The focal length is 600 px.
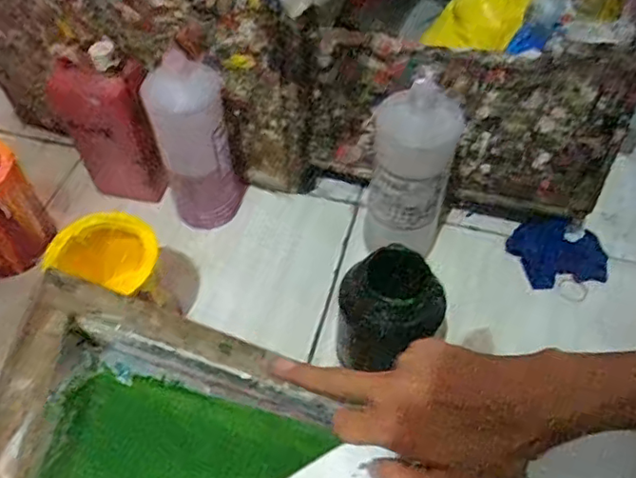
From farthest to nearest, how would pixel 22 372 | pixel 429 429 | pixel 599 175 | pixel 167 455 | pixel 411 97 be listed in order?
pixel 599 175
pixel 411 97
pixel 167 455
pixel 429 429
pixel 22 372

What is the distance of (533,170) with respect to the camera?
661 millimetres

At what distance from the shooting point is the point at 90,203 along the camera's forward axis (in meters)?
0.775

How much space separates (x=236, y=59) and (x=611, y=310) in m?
0.499

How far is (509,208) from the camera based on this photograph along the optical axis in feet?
2.337

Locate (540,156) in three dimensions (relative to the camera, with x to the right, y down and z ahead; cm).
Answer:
(23.2, -8.6, 64.4)

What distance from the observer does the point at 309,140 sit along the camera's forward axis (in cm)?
70.8

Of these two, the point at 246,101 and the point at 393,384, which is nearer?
the point at 393,384

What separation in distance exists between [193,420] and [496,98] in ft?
1.379

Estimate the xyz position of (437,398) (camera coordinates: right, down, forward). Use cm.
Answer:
(7.2, 9.7, 36.9)

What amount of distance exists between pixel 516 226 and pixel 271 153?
0.310 metres

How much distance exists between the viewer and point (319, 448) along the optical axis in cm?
47.1

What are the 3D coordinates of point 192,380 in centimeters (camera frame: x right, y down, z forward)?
(-9.0, 10.1, 42.4)

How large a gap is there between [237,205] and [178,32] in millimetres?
221

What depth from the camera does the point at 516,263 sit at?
714mm

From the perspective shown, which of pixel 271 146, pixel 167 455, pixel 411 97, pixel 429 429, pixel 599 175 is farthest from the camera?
pixel 271 146

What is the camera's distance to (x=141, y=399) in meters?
0.402

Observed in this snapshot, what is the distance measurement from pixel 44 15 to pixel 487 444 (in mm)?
617

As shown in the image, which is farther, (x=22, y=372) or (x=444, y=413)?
(x=444, y=413)

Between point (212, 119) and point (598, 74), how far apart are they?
14.61 inches

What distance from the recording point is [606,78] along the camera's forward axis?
55.4cm

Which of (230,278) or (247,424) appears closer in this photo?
(247,424)

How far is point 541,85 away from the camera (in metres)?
0.580
